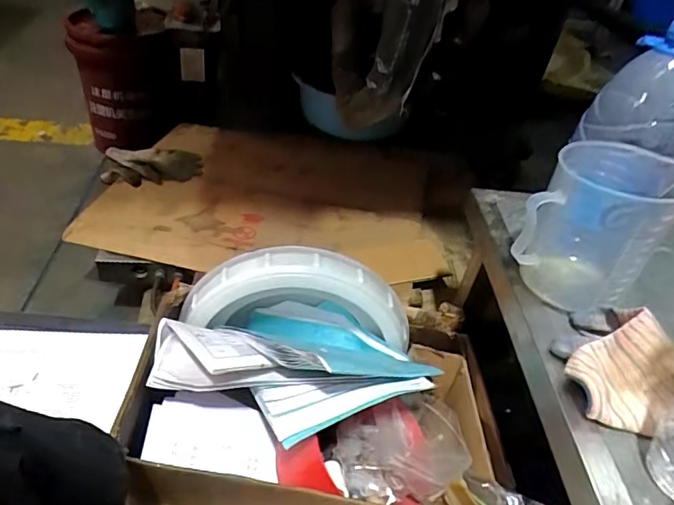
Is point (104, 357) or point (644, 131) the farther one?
point (104, 357)

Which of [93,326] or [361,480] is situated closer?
[361,480]

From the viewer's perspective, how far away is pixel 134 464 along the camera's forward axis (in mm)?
511

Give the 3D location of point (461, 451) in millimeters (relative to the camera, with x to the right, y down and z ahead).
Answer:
(138, 224, 575)

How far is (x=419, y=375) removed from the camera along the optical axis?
2.104ft

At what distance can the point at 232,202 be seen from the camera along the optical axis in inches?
39.92

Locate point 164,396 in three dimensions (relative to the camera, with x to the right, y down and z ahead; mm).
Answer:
(-227, 190, 638)

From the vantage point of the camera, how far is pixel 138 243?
899 millimetres

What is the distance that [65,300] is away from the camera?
1073mm

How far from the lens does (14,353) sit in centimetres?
73.5

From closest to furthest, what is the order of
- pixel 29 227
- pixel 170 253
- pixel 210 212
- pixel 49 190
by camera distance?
pixel 170 253
pixel 210 212
pixel 29 227
pixel 49 190

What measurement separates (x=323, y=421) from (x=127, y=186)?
29.18 inches

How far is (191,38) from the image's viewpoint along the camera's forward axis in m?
1.301

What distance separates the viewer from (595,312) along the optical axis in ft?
1.638

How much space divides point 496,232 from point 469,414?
0.821 ft

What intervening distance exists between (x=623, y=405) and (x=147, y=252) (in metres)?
0.755

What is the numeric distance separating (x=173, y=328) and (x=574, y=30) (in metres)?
2.588

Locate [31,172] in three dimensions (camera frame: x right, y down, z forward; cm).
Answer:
(-88.9, -23.2, 138.1)

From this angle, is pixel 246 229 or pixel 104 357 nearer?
pixel 104 357

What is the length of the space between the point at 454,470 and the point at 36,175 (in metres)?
1.367

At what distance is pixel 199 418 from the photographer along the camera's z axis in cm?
64.1

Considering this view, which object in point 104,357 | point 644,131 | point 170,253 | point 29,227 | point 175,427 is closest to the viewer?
point 644,131

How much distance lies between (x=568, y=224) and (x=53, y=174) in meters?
1.368
